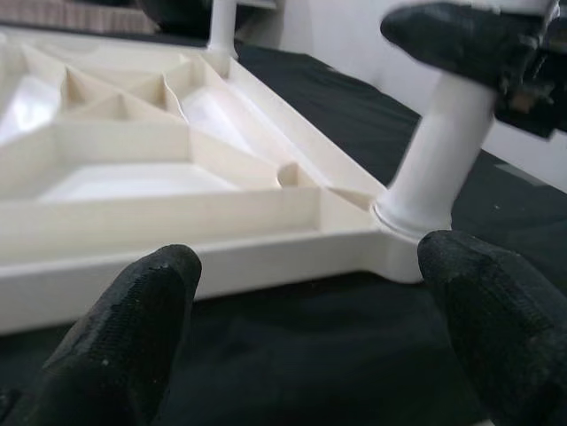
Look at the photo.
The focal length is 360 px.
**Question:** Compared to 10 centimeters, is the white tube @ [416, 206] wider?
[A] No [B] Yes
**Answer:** [A]

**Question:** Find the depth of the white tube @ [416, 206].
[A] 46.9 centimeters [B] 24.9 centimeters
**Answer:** [B]

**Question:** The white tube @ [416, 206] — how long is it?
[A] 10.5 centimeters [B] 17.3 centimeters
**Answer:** [A]

